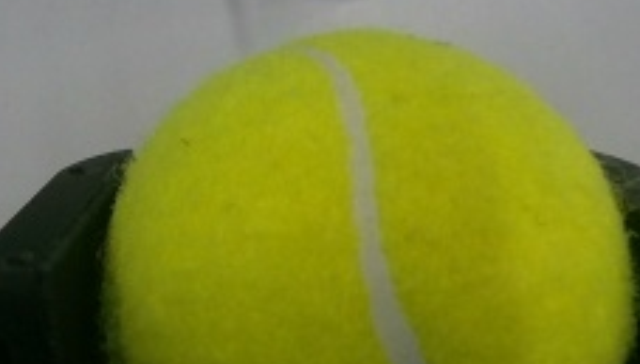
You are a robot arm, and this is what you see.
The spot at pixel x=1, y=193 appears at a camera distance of 16.9 cm.
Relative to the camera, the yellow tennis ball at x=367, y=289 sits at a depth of 6.3 cm.
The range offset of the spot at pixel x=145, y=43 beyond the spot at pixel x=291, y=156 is 11.2 cm.
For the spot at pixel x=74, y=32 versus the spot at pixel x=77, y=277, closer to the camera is the spot at pixel x=77, y=277.
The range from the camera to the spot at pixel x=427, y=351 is 6.2 cm.
